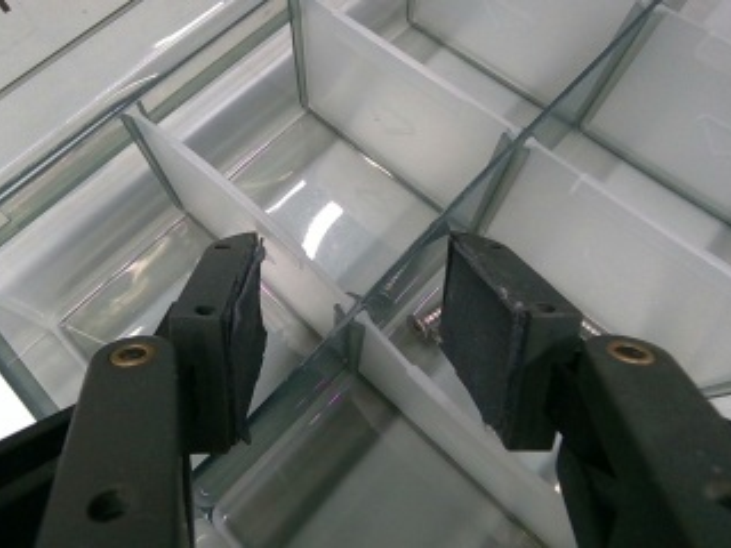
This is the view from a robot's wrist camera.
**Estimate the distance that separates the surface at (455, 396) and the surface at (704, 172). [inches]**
That's roughly 3.4 inches.

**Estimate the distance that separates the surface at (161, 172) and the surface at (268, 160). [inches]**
That's roughly 1.3 inches.

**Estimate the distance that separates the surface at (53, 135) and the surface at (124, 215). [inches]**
That's roughly 1.6 inches.

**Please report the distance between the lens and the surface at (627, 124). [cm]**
Depth: 13.9 centimeters.

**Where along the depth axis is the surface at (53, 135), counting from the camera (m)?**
Roughly 0.146 meters from the viewpoint.

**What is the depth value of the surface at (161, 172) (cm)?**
Around 12.0 centimeters.

